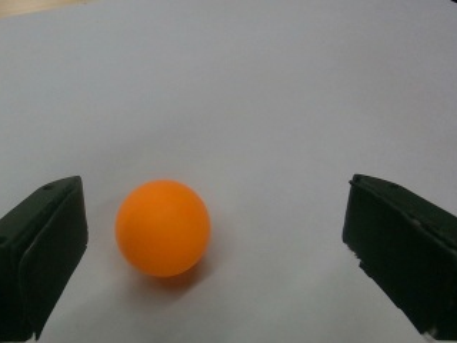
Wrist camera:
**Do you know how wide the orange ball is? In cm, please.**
3.7 cm

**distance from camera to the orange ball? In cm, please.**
11.6 cm

